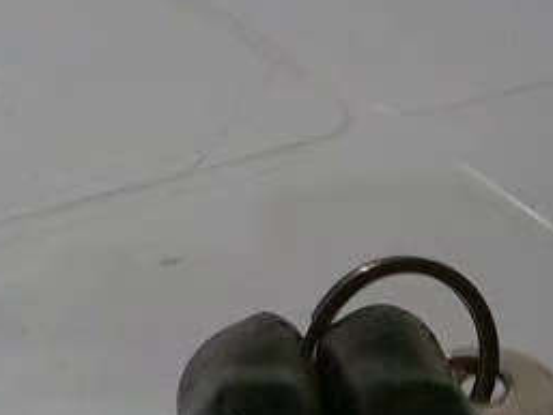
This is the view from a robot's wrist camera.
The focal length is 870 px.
depth of the single silvery key at (521, 413)
Report lengths in m.
Answer: 0.119
Along the viewing direction, how far away is point (153, 153)? Report lengths in m.
Answer: 0.170
distance camera point (35, 89)
Report lengths in m.
Answer: 0.184
